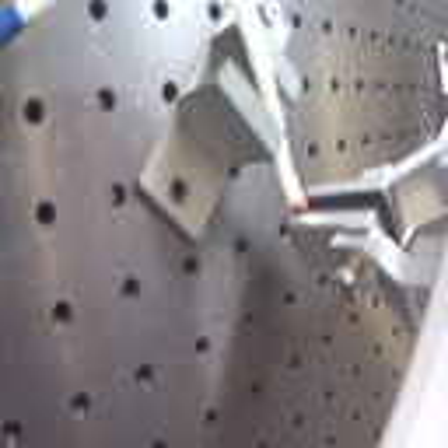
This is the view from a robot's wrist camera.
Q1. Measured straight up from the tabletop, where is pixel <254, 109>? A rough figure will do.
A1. 1 in

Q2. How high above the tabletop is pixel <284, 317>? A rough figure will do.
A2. 0 in

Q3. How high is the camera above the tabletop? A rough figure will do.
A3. 5 in

